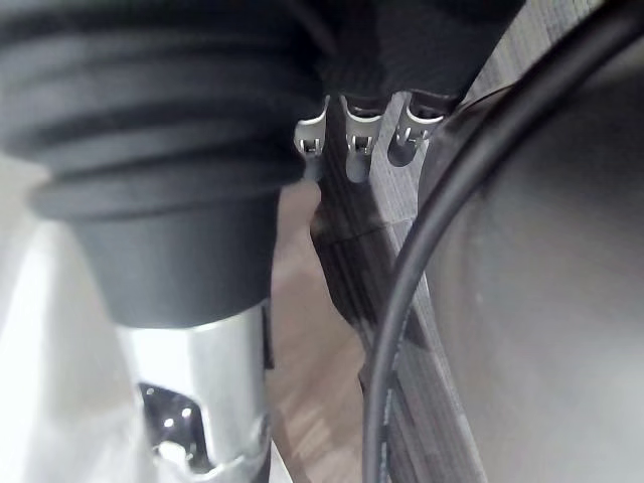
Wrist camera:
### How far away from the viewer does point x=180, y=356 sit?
7.1 cm

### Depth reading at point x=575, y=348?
7.2 cm

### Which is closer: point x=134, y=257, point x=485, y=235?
point x=134, y=257

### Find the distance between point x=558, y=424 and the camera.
8.3 cm

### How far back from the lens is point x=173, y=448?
7.8 cm

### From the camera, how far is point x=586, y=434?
7.5 cm

